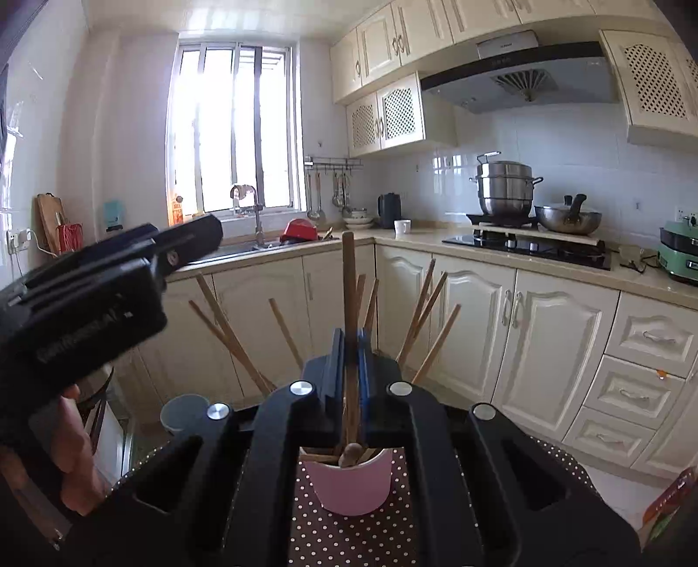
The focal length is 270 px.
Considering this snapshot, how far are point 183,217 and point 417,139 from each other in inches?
58.39

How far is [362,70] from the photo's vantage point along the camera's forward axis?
1431 mm

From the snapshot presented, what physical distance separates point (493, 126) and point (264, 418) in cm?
170.4

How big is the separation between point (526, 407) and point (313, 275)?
1156mm

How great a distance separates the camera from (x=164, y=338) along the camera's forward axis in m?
0.93

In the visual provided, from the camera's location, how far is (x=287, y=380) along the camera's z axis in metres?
1.31

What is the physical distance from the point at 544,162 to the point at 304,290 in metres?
1.42

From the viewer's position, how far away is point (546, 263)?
2.369 feet

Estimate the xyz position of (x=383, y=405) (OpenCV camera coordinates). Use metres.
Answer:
(0.010, 0.042, 0.074)

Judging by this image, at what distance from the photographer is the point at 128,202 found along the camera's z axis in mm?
1117

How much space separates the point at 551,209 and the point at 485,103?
0.75m

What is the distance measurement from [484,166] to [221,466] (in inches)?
50.87

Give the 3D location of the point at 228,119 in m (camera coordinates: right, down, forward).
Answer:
(-0.830, -1.011, 1.484)

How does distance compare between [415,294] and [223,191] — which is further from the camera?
[223,191]

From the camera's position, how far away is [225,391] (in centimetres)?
112.3

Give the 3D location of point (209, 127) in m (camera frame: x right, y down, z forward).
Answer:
(-0.942, -0.937, 1.424)

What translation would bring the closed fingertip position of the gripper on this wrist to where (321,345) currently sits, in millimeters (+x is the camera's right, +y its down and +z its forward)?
(-160, 375, 1272)

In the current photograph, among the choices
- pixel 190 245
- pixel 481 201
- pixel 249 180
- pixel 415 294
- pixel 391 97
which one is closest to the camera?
pixel 190 245

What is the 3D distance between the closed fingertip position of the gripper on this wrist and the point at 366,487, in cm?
15.3

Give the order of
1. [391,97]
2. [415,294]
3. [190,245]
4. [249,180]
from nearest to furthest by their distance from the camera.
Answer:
[190,245] < [415,294] < [391,97] < [249,180]

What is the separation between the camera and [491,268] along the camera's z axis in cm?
91.6

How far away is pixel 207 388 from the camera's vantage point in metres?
1.07

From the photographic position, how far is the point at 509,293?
2.823 ft

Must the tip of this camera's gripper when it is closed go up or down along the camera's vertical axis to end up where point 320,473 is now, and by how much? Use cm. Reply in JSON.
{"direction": "down", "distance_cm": 12.1}

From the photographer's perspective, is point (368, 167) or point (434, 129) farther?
point (368, 167)

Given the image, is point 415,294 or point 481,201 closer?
point 481,201

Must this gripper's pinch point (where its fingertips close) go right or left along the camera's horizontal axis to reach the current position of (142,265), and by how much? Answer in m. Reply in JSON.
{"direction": "left", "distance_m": 0.060}
